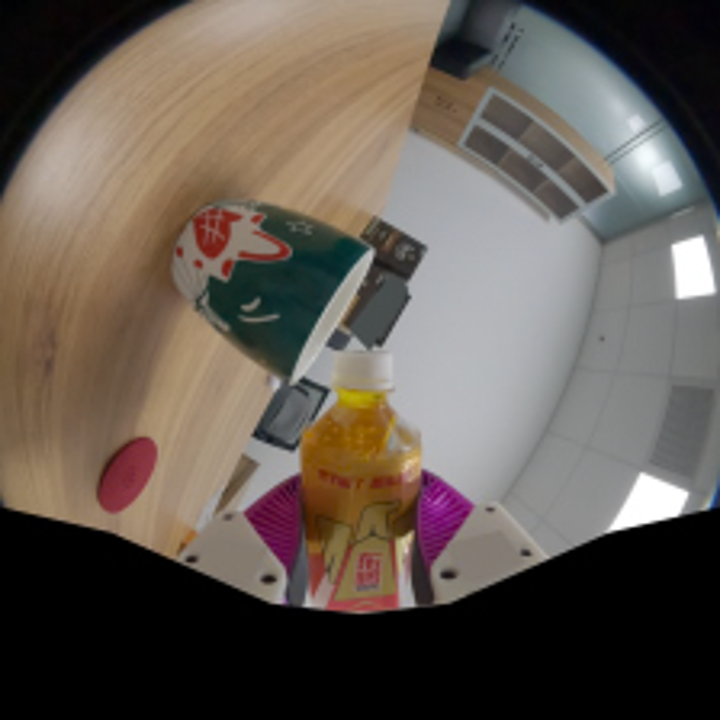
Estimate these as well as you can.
Input: Give me the range from the camera to point x=525, y=239.
Output: Approximately 181.8 centimeters
Input: Find the green paper cup. Give the pixel, then the depth in cm.
Output: x=265, y=278, 11.1 centimeters
